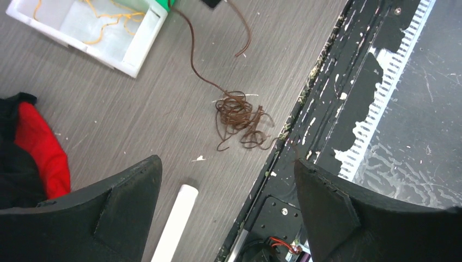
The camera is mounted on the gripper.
Input: Does the white bin at x=66, y=22 lie to the right of the claw here? True or false?
Output: False.
Input: If the robot picked up the white bin at x=66, y=22 and carried it over to the red garment at x=36, y=139, would it move up or down in the image?
Output: Down.
Input: Looking at this wrist camera image, in which direction, left or right, would the red garment at x=36, y=139 have to be shifted to sit in line with the gripper?
Output: Right.
